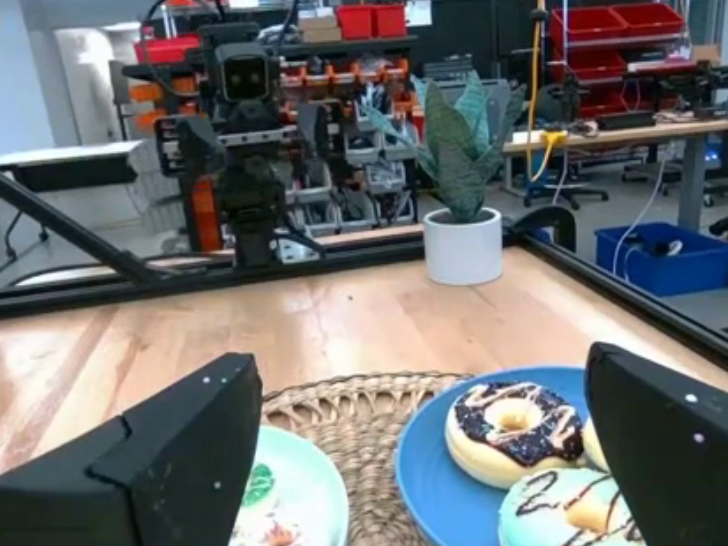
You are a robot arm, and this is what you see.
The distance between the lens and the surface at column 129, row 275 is 72.0 centimetres.
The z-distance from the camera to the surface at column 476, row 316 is 58.1 centimetres.
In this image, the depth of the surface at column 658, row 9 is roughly 345.7 centimetres.
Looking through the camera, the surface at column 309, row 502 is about 31.1 centimetres away.
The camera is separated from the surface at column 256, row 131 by 55.4 centimetres.
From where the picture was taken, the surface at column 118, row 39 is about 441.7 centimetres away.
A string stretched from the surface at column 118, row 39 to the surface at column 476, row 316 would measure 471.5 centimetres.
